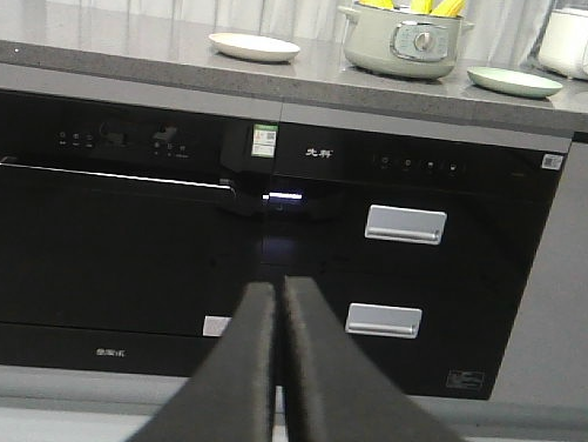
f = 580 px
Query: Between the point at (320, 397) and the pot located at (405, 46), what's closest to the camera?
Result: The point at (320, 397).
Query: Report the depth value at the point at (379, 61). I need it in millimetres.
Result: 1190 mm.
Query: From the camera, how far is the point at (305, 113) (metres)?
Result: 1.117 m.
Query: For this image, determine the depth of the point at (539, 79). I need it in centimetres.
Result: 133.1 cm.
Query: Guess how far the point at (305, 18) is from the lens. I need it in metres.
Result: 1.658 m.
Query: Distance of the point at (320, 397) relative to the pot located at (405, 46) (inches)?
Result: 45.8 in.
